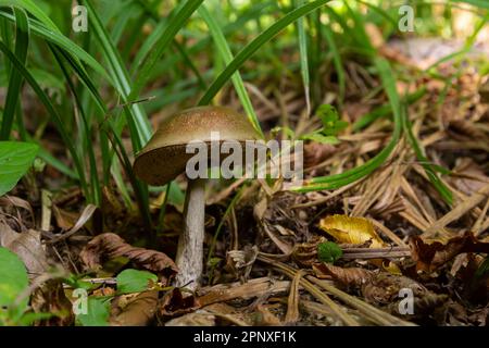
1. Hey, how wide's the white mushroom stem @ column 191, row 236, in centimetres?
1.3 cm
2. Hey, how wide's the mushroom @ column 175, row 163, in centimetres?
6.9 cm
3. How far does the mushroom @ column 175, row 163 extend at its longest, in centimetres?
9.8 cm
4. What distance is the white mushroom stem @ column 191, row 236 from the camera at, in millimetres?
429 mm
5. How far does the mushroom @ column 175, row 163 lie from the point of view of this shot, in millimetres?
416 mm
